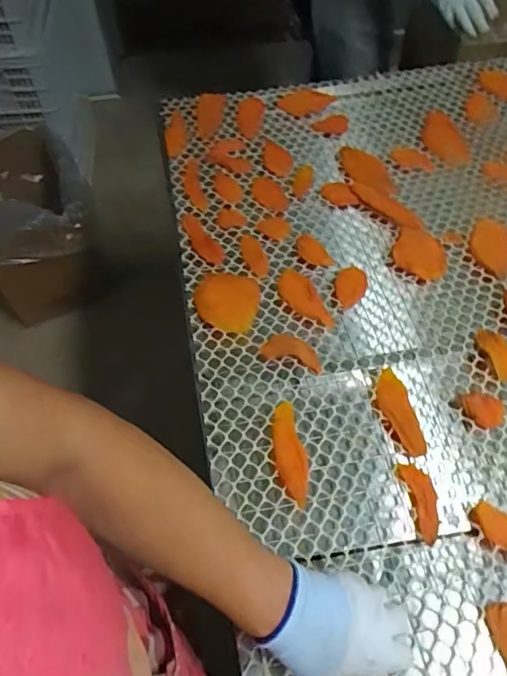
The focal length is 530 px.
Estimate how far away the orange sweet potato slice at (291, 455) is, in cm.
58.3
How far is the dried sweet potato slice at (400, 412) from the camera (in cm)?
60.7
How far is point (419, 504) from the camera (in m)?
0.56
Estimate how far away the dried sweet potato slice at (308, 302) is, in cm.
70.7
